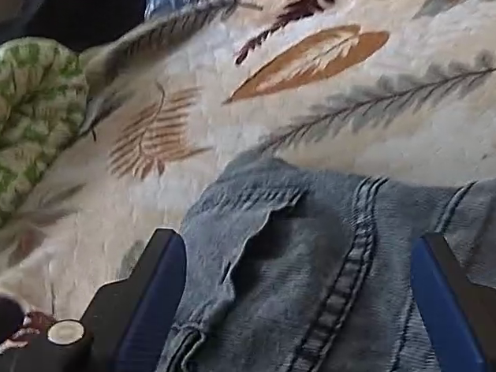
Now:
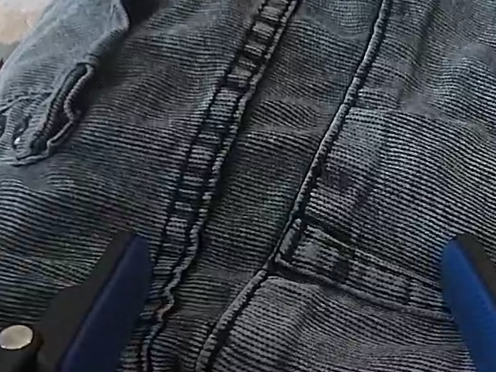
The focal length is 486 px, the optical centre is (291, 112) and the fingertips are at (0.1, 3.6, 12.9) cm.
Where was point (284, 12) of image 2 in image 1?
[355, 280]
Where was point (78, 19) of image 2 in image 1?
[198, 267]
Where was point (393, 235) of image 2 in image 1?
out of view
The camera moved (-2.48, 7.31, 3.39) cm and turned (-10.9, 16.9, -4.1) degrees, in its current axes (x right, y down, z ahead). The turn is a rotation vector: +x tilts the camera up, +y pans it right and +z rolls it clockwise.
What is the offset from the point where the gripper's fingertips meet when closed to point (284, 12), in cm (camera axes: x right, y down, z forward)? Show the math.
In image 1: (355, 280)
Lens distortion: too large to triangulate
Depth ≈ 15.5 cm
Right of the camera = (x − centre x) × depth / focal length = (284 − 291) × 15.5 / 486 = -0.2 cm
Down from the camera = (y − centre y) × depth / focal length = (12 − 112) × 15.5 / 486 = -3.2 cm
From the fingertips = (right, down, depth) − fingertips = (-0.2, -3.2, 15.5) − (0.1, 3.6, 12.9) = (-0.3, -6.8, 2.6) cm
Would the fingertips close on that exact spot? no
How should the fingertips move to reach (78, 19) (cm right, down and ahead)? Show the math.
In image 1: (198, 267)
Lens distortion: too large to triangulate
Depth ≈ 16.8 cm
Right of the camera ≈ -8.0 cm
Down from the camera ≈ -3.5 cm
From the fingertips = (right, down, depth) − fingertips = (-8.0, -3.5, 16.8) − (0.1, 3.6, 12.9) = (-8.1, -7.1, 3.9) cm
Would the fingertips close on that exact spot? no
